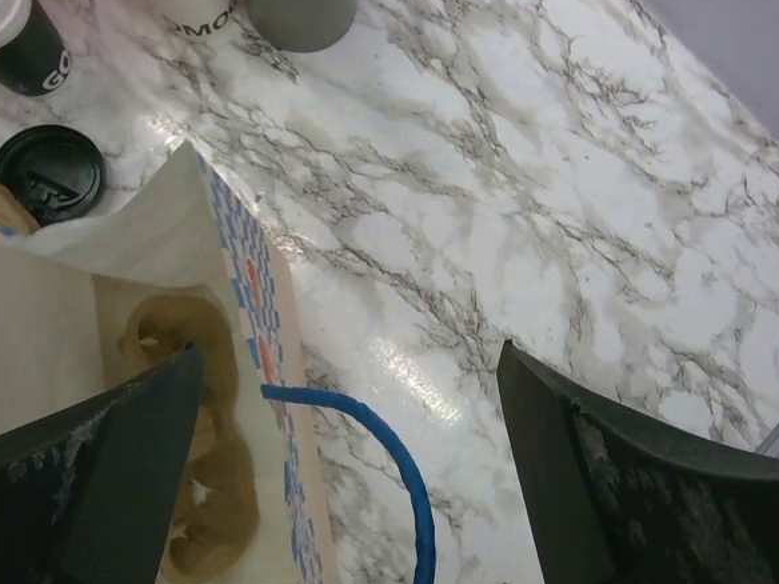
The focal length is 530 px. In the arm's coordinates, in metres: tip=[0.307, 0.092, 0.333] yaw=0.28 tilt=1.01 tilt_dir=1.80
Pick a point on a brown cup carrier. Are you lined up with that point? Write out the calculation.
Brown cup carrier: pixel (216, 518)
Where the gripper would land if it went straight down: (333, 364)
Gap right in the image ≈ -0.094 m
Gap up in the image ≈ -0.124 m
Image right, in the arm's axes = (cos(yaw), sin(yaw)) = (cos(0.28), sin(0.28)) = (0.961, 0.276)
Image up, in the arm's axes = (-sin(yaw), cos(yaw)) = (-0.276, 0.961)
Move = gap right · image right + gap up · image up = -0.094 · (0.961, 0.276) + (-0.124) · (-0.276, 0.961) = (-0.056, -0.145) m
Target = tip + move = (0.307, 0.092) + (-0.056, -0.145) = (0.251, -0.053) m
Distance to move = √((-0.056)² + (-0.145)²) = 0.155 m
Lined up (within 0.02 m)? 0.155 ≥ 0.02, so no
